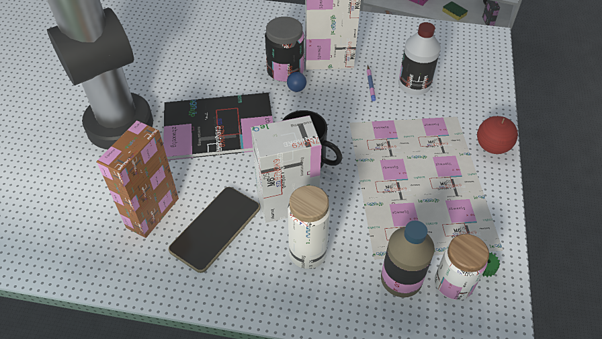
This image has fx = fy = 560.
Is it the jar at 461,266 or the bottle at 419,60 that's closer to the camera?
The jar is closer to the camera.

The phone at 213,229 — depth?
Its depth is about 92.2 cm.

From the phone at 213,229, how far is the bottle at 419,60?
I'd say 49.3 cm.

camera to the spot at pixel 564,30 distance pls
Somewhere near 263.5 cm.

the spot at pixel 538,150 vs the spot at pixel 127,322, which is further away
That's the spot at pixel 538,150.

